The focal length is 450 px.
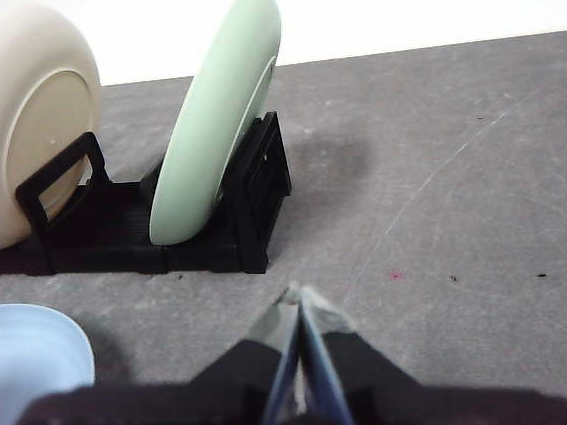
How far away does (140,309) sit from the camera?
32.1 cm

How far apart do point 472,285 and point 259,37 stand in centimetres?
20.1

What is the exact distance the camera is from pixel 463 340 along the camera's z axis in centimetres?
25.1

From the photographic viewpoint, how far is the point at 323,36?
72.1 cm

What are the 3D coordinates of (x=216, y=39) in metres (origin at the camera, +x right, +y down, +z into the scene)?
(-0.036, -0.093, 0.244)

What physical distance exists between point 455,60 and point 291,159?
322 mm

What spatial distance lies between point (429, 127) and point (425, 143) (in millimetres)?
38

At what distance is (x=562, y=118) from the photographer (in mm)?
436

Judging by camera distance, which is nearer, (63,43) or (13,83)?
(13,83)

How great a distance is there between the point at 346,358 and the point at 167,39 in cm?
78.1

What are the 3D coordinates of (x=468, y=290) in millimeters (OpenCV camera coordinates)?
(116, 49, 279)

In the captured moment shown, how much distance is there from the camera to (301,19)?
0.713 m

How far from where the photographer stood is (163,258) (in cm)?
34.3

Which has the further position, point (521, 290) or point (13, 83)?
point (13, 83)

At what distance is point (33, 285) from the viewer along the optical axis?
36.6 centimetres

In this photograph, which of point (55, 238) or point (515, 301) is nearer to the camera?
point (515, 301)

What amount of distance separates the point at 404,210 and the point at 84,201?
0.936ft

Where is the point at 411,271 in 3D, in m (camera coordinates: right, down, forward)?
(0.087, 0.040, 0.302)

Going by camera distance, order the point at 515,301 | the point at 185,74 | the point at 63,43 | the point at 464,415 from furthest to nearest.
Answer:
the point at 185,74 → the point at 63,43 → the point at 515,301 → the point at 464,415

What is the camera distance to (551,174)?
36.3cm

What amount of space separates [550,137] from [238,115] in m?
0.312

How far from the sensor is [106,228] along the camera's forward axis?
1.346 feet

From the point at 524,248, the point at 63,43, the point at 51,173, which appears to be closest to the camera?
the point at 524,248
